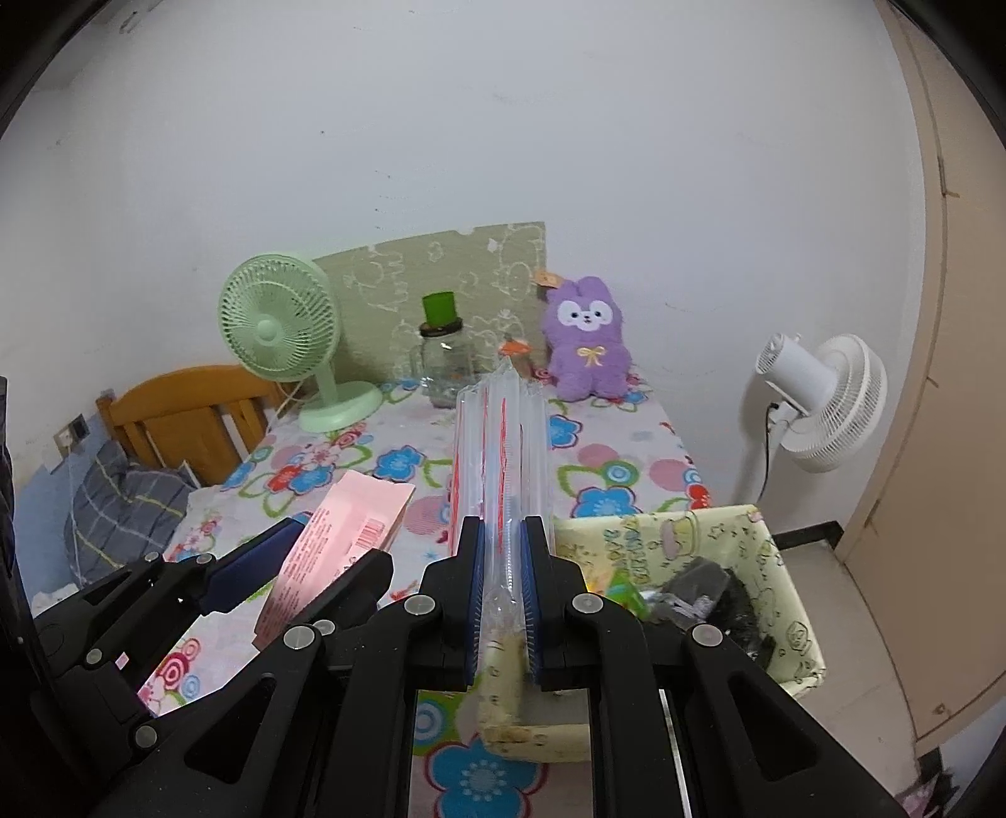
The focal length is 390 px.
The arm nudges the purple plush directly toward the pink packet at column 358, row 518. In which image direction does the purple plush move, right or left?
Left
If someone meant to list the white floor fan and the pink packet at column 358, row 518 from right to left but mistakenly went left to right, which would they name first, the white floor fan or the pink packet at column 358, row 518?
The pink packet
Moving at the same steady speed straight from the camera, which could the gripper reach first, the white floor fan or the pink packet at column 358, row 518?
The pink packet
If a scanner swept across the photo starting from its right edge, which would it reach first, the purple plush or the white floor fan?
The white floor fan
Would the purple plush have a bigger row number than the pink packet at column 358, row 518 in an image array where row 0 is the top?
No
